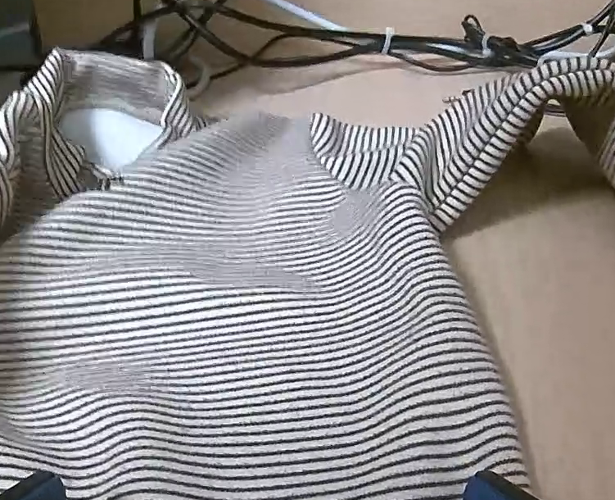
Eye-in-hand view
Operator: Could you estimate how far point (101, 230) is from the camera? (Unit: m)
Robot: 0.254m
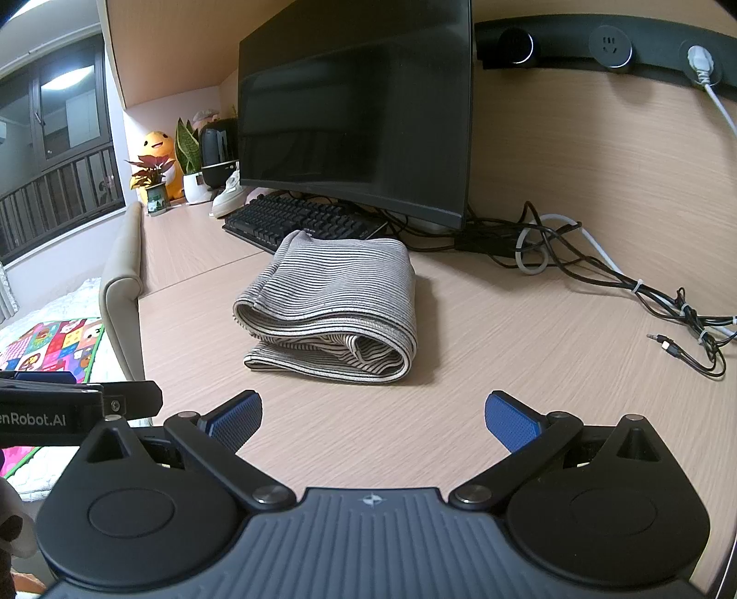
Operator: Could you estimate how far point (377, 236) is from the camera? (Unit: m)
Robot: 0.495m
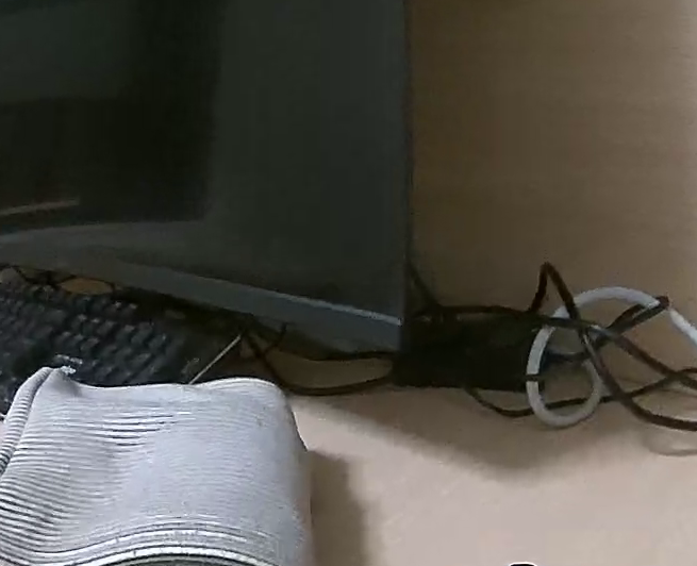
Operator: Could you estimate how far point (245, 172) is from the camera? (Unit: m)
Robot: 0.441m
